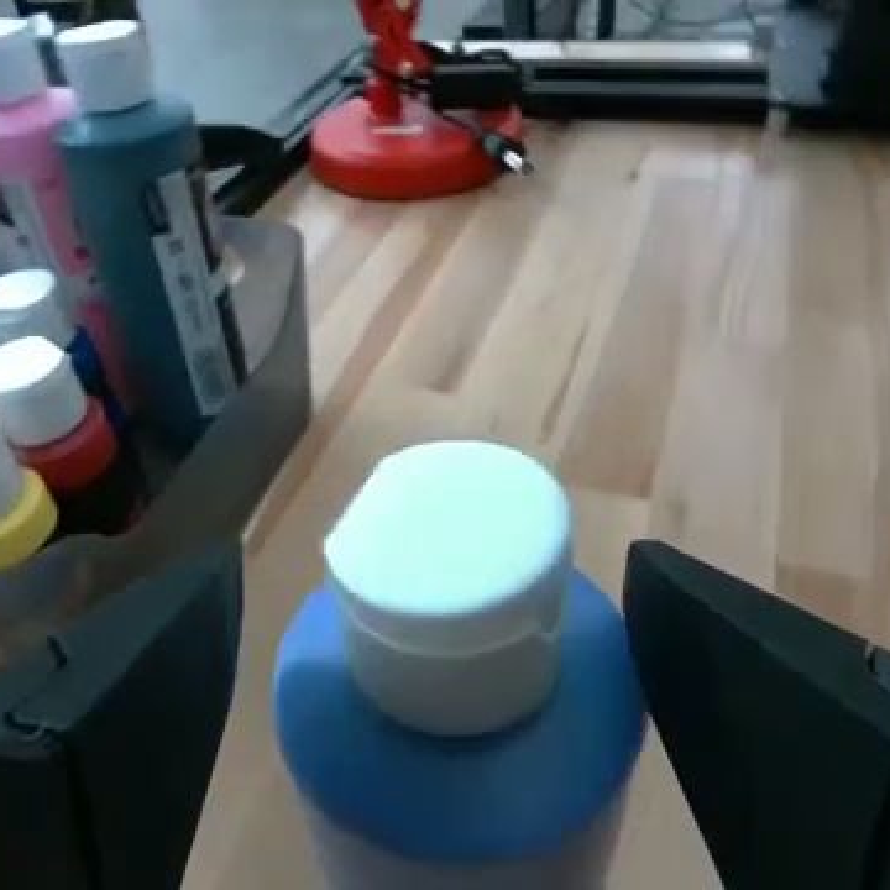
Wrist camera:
Input: Compared with the jaws, is the pink bottle near <3, 127> on the left or the right?
Output: left
Input: What is the separation between the fingertips and the blue bottle near <458, 705>? Roughly is fine.
Output: ~24 mm
Input: Teleop question: on the wrist feed, do I drive up or down to aim at the pink bottle near <3, 127>?
Output: up
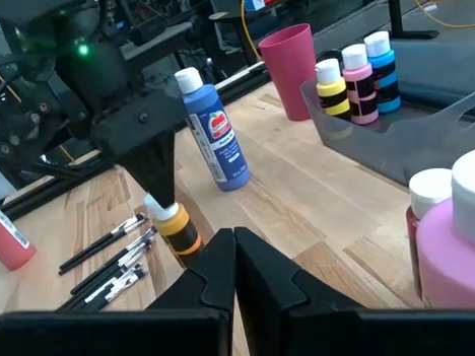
Input: Compared with the jaws, is the blue bottle near <207, 120> on the left or the right?
Output: left
Input: What is the separation between the fingertips and the red cup? Roughly is fine.
Output: ~423 mm
Input: Teleop question: on the wrist feed, do I drive up or down to aim at the grey tray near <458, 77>?
Output: up
